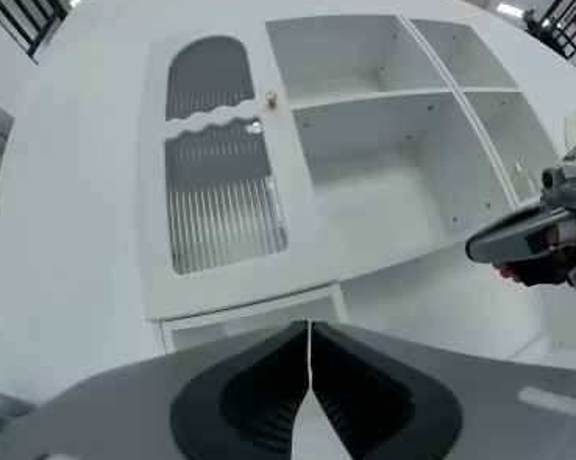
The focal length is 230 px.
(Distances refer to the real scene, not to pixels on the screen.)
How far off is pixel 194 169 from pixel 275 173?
0.457ft

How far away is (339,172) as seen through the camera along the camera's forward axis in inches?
24.66

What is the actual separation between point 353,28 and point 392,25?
0.124 meters

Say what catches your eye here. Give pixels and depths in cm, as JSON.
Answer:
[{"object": "cabinet door", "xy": [222, 169], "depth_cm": 37.1}, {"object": "small knob", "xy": [270, 103], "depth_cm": 37.7}]

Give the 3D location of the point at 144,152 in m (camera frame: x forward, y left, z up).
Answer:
(0.379, 0.261, 0.137)

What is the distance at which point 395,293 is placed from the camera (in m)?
0.554

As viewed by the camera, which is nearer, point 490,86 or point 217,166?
point 217,166

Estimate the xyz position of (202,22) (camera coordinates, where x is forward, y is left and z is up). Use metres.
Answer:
(0.787, 0.395, 0.897)

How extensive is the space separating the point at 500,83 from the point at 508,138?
6.77 inches

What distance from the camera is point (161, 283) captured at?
333 mm

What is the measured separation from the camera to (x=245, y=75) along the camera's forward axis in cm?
40.6

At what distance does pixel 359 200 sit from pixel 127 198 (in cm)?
66.8

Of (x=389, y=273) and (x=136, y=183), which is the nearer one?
(x=136, y=183)

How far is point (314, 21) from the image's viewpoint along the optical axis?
0.482 metres

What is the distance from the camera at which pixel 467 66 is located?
55.7cm

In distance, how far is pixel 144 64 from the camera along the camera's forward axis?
29.30 inches

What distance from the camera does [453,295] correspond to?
54.3cm

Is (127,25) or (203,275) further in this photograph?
(127,25)
